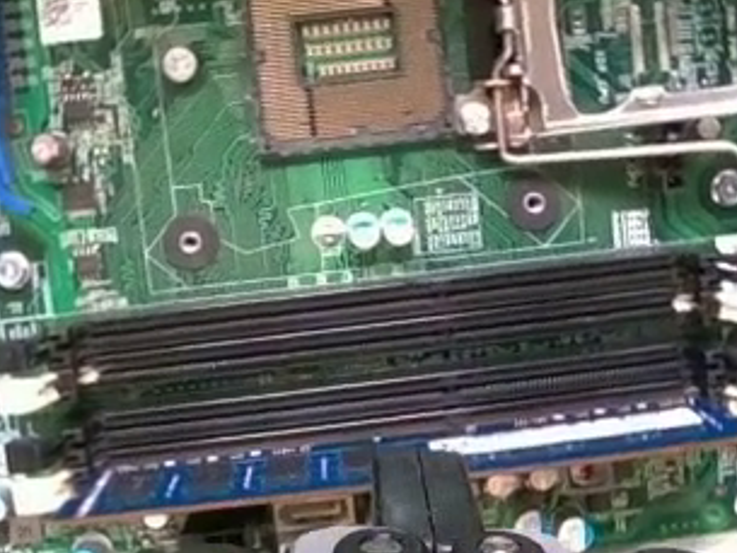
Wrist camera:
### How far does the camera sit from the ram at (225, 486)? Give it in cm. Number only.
19.2

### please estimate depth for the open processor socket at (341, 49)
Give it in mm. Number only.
200

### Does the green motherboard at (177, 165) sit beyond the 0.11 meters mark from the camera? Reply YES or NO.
YES

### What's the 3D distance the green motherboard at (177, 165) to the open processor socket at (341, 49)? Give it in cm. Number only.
4.3

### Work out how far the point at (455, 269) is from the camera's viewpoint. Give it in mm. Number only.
208

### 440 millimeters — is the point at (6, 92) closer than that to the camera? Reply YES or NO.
YES

